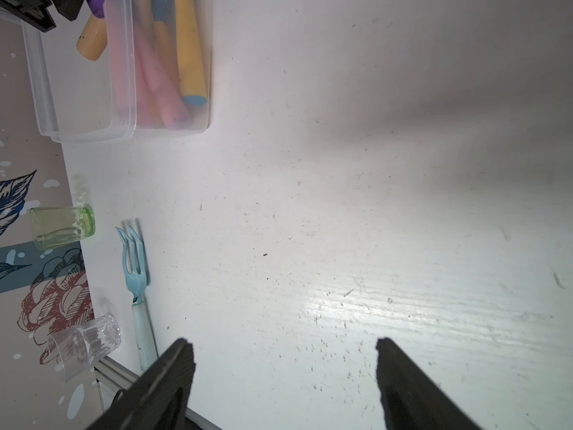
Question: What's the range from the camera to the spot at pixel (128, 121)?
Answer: about 17.8 cm

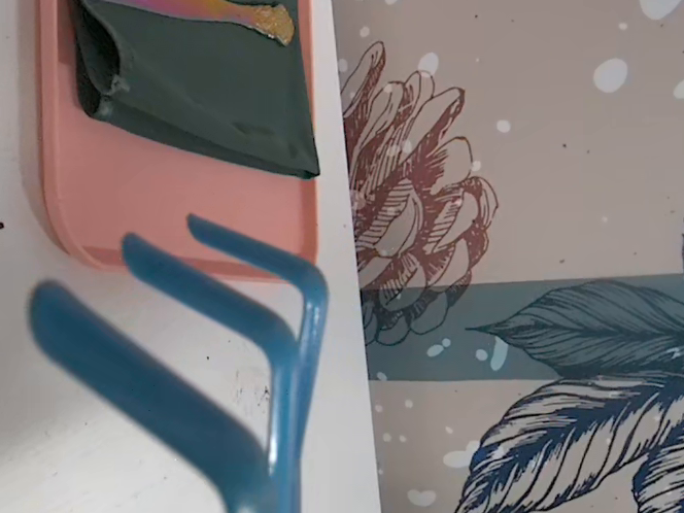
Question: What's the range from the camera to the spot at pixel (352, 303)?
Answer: about 61.4 cm

